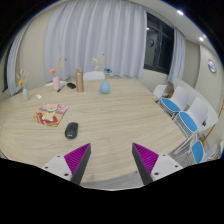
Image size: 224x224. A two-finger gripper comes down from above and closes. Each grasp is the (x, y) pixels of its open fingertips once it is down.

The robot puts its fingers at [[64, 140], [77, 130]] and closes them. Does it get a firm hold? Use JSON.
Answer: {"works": false, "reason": "finger_hits_object"}

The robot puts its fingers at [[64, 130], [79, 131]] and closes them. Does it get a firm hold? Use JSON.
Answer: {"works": true}

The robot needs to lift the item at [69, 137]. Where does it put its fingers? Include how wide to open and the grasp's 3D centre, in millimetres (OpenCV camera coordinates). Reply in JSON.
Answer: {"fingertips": [[63, 132], [80, 132]], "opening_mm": 87, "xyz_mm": [-199, 102, 389]}

